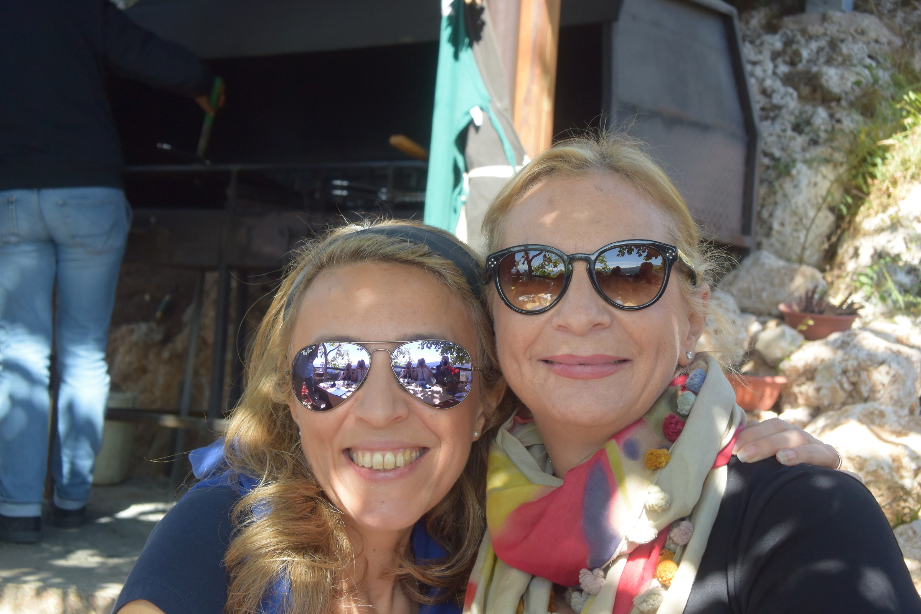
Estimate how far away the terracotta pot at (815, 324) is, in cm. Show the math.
Edges: (778, 306), (853, 321)
Physical span ≈ 19.4 cm
Apparent span = √((853 - 778)² + (321 - 306)²) = 76 px
Focal length ≈ 1610 px
Depth = focal length × physical span / apparent span = 1610 × 19.4 / 76 = 411.0 cm
